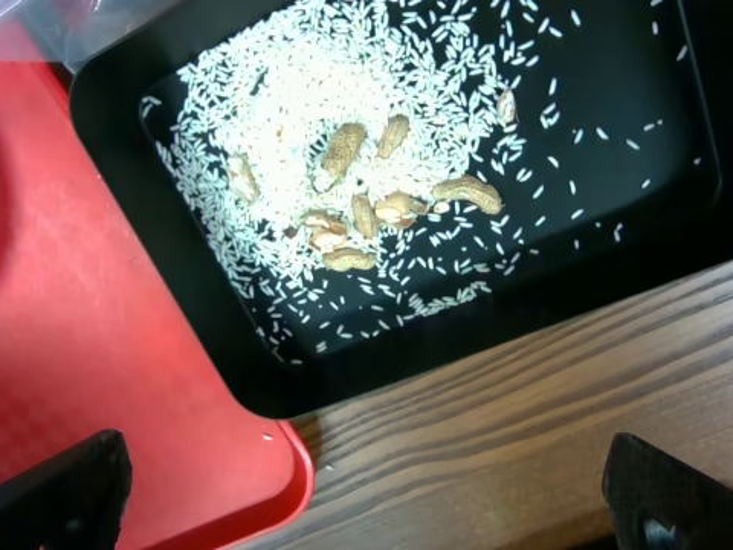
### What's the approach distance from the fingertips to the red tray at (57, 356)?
Roughly 17.5cm.

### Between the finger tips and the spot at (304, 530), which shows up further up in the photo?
The finger tips.

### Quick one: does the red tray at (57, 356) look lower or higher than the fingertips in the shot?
Higher.

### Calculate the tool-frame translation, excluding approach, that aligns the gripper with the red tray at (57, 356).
Left by 18.7cm, down by 9.7cm.

